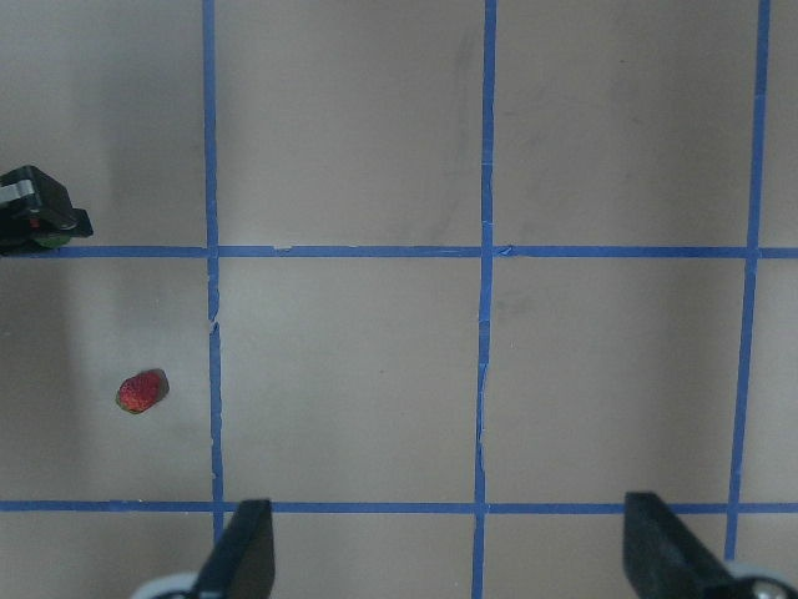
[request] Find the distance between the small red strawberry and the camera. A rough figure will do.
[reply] 20 in
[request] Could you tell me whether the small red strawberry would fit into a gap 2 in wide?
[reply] yes
